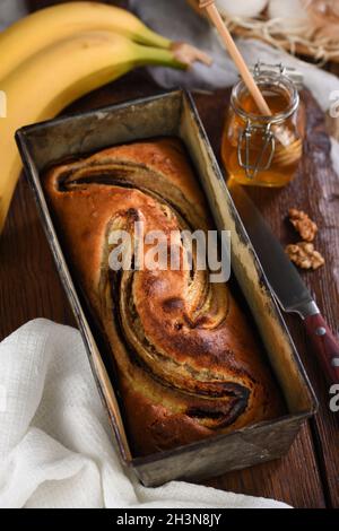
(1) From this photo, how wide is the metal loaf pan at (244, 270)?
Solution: about 4.8 inches
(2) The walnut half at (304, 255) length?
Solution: about 1.1 inches
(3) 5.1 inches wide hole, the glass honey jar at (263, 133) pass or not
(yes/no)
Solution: yes
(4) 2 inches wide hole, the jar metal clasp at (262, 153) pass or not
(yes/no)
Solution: yes
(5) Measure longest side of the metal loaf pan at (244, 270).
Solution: about 9.7 inches
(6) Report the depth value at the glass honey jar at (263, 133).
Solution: about 35.0 inches
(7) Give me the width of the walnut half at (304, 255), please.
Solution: about 0.8 inches
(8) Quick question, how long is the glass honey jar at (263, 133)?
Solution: about 3.3 inches
